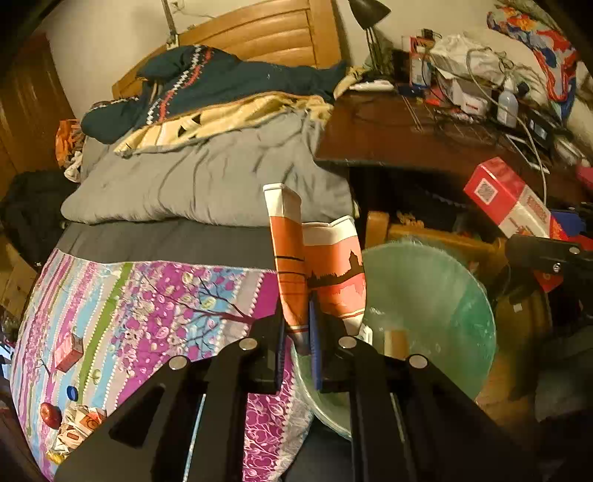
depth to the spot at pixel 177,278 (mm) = 392
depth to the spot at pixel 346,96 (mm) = 583
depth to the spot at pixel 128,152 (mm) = 608
